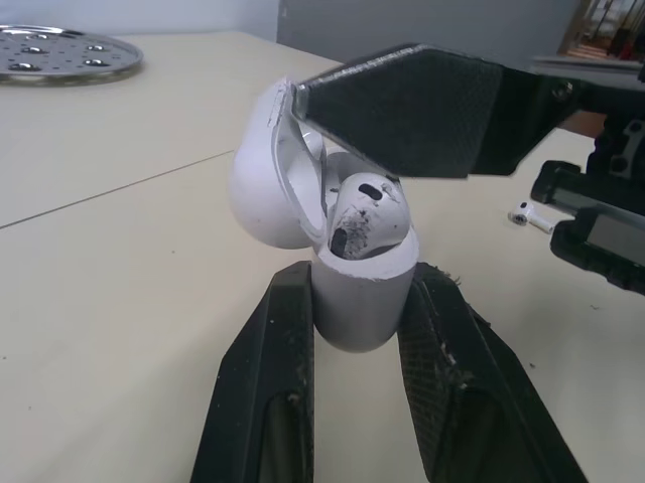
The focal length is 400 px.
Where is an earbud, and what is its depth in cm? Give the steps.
Pixel: (370, 221)
Opposite edges: (369, 173), (369, 257)
Span in the image = 257 - 173 = 84 px
Physical span ~ 1.5 cm
Depth = focal length * physical span / span in the image = 400 * 1.5 / 84 = 7.1 cm
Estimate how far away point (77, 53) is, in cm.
41.0
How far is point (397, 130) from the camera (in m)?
0.072
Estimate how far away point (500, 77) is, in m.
0.079
